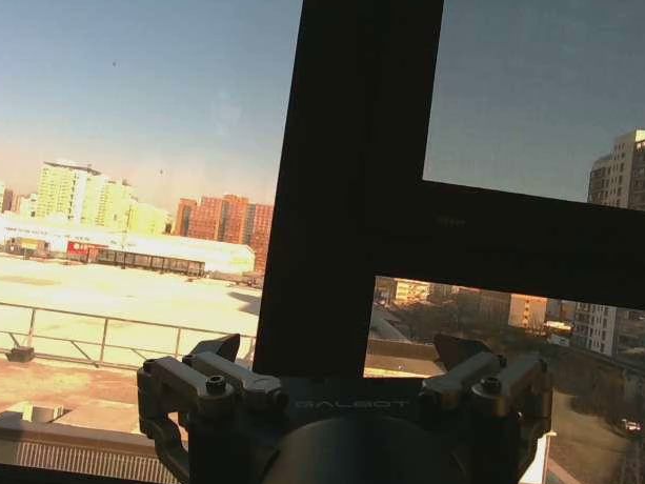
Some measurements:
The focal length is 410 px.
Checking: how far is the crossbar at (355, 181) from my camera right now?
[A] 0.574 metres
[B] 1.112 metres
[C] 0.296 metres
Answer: C
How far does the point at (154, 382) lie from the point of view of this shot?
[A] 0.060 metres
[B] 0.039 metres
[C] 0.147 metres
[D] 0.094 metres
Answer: C
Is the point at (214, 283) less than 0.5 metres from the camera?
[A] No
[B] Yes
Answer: B
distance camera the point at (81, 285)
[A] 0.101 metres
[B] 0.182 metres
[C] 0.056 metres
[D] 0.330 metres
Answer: D
